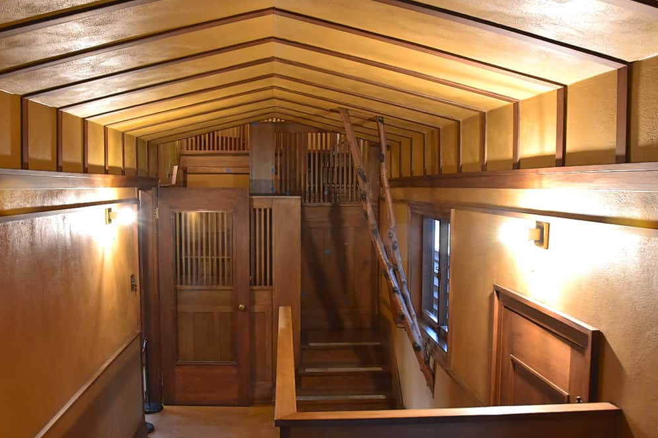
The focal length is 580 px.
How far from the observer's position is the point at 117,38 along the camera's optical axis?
2650mm

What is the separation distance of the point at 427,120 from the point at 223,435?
374cm

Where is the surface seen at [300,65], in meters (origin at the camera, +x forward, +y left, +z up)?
(3.93, 0.19, 1.03)

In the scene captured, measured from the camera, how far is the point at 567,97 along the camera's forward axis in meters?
2.89

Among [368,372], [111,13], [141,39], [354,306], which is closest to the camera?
[111,13]

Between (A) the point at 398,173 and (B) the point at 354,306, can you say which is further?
(B) the point at 354,306

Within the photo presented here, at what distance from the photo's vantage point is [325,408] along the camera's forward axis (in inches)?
246

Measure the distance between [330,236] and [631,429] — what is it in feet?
18.5

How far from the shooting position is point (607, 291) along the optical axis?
8.01 feet

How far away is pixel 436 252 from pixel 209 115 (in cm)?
256

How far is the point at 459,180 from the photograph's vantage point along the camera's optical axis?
4390 millimetres

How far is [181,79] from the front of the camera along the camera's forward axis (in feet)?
12.4

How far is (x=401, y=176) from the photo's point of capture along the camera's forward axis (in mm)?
6493

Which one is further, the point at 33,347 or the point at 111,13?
the point at 33,347

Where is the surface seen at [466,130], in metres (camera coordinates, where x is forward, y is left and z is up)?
(4.36, -1.02, 0.65)

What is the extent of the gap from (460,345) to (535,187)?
1.70 m

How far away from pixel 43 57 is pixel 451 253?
3167 millimetres

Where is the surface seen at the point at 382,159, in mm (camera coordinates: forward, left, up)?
(5278, -479, 539)

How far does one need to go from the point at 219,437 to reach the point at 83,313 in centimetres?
248

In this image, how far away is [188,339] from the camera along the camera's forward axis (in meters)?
6.76

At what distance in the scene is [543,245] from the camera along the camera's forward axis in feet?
9.90

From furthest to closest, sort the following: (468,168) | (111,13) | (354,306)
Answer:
(354,306) > (468,168) > (111,13)

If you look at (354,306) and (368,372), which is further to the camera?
(354,306)
